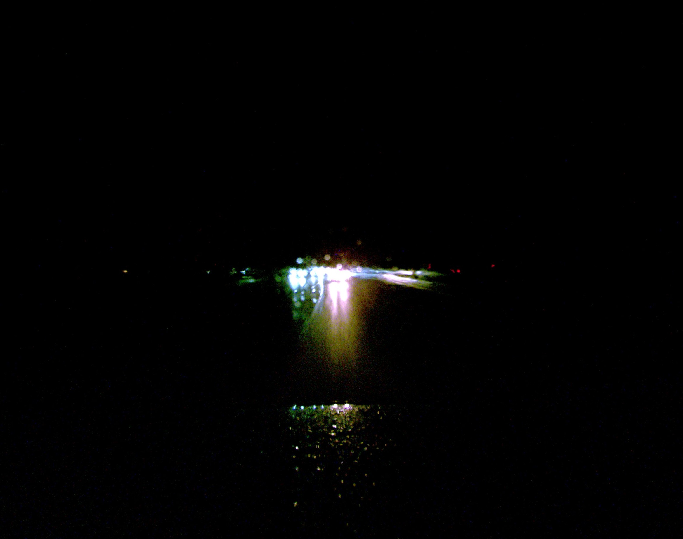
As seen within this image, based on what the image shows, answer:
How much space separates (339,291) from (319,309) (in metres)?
7.02

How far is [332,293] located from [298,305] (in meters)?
4.55

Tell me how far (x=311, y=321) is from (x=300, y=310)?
251 cm

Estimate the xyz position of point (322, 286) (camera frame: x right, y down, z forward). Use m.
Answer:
(-1.66, 1.49, 23.18)

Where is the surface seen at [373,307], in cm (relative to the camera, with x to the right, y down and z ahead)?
(128, 151, 1052)

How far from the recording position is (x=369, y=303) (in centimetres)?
1164

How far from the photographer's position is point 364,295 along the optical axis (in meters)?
14.6

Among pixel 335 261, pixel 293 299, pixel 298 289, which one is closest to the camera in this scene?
pixel 293 299

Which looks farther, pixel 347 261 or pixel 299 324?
pixel 347 261

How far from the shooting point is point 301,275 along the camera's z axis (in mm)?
48131

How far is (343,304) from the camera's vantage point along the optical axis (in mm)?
11729

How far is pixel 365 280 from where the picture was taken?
28199 mm

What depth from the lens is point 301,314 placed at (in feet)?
32.6

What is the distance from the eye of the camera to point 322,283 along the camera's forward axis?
2792 centimetres

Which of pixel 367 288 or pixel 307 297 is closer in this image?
pixel 307 297

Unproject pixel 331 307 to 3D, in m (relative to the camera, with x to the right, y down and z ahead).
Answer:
(-0.43, 1.57, 11.03)

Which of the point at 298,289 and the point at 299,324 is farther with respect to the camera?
the point at 298,289

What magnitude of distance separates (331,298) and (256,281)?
22733mm

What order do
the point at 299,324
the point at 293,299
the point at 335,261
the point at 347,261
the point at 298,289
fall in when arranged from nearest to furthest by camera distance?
1. the point at 299,324
2. the point at 293,299
3. the point at 298,289
4. the point at 347,261
5. the point at 335,261

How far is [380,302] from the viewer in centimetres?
1174

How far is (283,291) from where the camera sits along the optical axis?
66.7 ft

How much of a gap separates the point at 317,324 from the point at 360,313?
213 centimetres

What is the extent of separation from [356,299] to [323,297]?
2.27 metres
